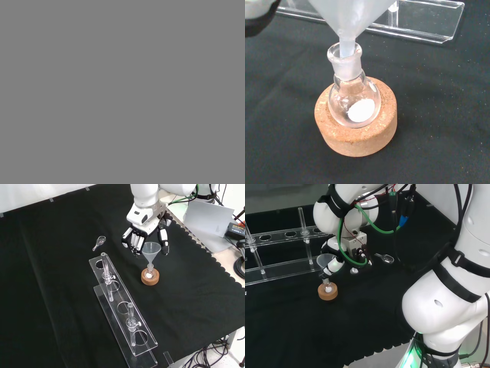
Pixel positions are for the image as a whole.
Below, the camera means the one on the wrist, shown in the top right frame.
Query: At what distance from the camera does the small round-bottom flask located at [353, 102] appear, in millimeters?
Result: about 191 mm
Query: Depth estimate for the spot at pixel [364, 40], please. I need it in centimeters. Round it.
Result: about 33 cm
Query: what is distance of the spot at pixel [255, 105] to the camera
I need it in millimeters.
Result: about 270 mm
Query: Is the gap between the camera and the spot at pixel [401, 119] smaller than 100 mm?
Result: nope
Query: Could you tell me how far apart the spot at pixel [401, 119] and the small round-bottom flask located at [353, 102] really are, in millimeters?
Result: about 71 mm
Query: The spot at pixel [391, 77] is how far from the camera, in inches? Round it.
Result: about 11 in
